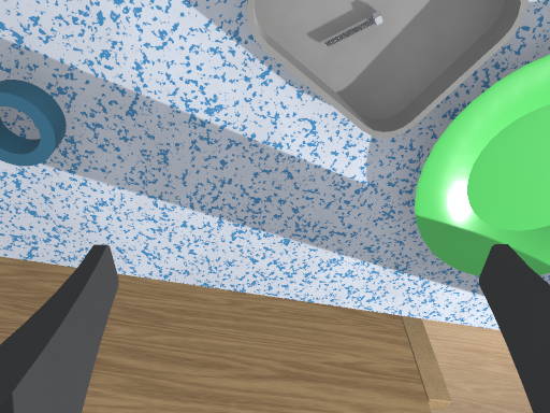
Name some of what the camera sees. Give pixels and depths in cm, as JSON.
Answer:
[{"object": "plate", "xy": [492, 176], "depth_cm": 31.0}, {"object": "bolt", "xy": [358, 28], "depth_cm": 24.1}, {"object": "tray", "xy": [385, 55], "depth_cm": 25.6}]

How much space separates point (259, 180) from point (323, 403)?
0.425m

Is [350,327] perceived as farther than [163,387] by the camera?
Yes

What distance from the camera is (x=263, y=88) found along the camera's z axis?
26.9 centimetres

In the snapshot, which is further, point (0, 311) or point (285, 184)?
point (0, 311)

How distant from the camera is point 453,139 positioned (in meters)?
0.278

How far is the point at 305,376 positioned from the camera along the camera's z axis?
0.632m

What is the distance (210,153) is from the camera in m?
0.296

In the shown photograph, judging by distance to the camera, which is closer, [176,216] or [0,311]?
[176,216]

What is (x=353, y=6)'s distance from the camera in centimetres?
23.9

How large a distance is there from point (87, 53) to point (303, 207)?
0.175 m

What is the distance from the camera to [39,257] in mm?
349

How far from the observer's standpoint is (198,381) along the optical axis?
0.585 meters

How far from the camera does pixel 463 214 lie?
0.326 m

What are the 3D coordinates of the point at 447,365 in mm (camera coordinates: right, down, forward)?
(757, 695, 1899)

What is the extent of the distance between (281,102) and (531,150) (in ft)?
0.574

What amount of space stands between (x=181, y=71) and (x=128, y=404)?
0.447 meters

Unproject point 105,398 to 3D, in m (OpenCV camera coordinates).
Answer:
(-0.210, 0.238, 0.537)
